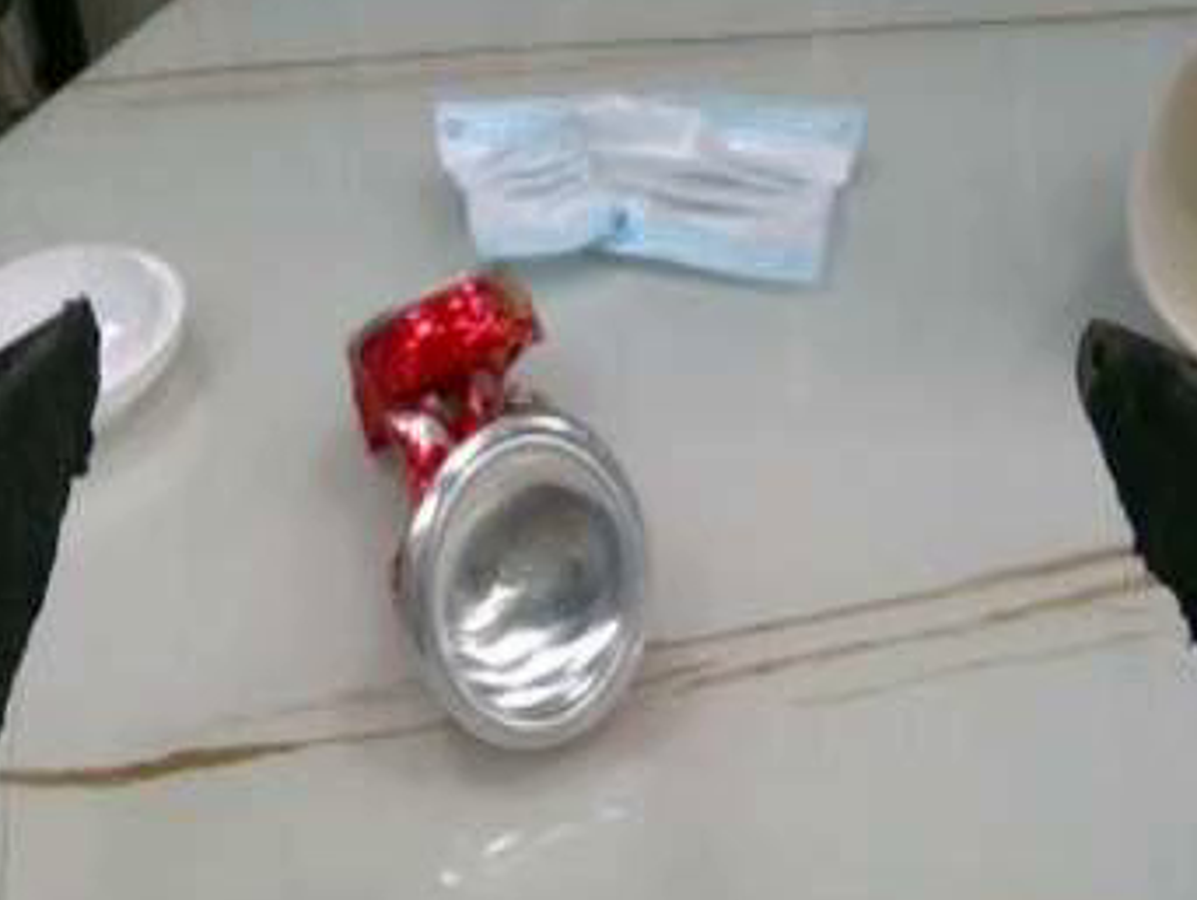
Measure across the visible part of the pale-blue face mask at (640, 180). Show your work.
Physical size: about 14.5 cm
Opposite edges: (449, 168), (833, 194)
Size in pixels = sqrt((833 - 449)^2 + (194 - 168)^2) = 385 px
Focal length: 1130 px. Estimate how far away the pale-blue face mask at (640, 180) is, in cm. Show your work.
Distance = focal length * physical size / size in pixels = 1130 * 14.5 / 385 = 42.6 cm
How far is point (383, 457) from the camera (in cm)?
34.1
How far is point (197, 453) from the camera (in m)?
0.356
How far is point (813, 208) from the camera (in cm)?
41.6
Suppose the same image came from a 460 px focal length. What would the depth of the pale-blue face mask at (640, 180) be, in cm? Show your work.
Distance = focal length * physical size / size in pixels = 460 * 14.5 / 385 = 17.3 cm
